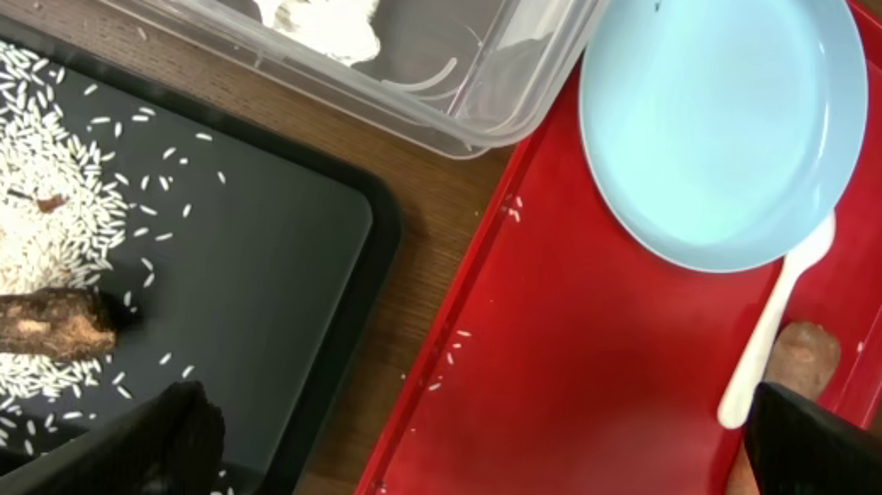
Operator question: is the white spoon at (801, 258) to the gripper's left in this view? No.
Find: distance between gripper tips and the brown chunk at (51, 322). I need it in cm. 21.4 cm.
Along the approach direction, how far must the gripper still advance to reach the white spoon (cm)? 22.3 cm.
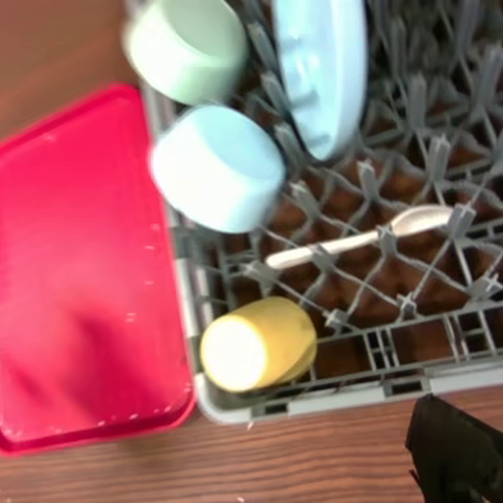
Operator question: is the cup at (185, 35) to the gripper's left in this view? Yes.
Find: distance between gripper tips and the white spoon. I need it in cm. 33.8 cm.
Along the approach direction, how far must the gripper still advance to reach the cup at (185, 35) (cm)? 37.4 cm.
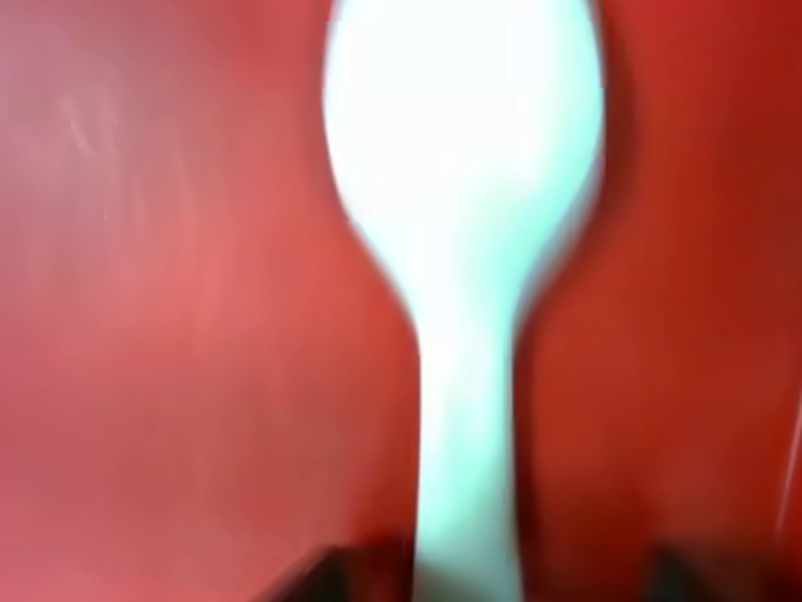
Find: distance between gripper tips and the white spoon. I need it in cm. 7.0 cm.
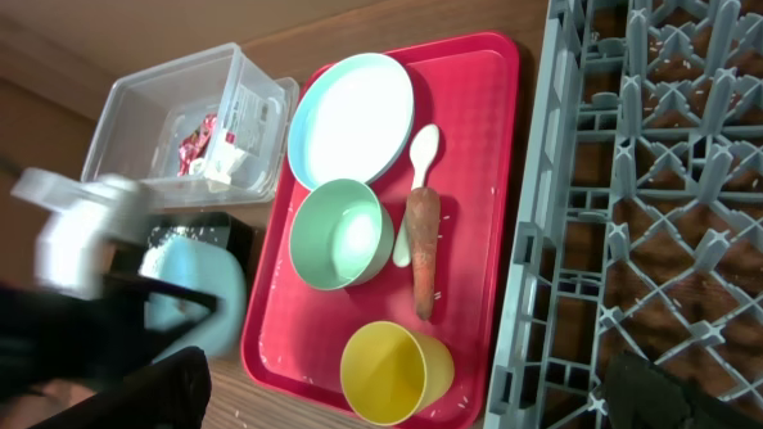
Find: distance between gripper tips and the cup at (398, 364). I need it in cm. 29.7 cm.
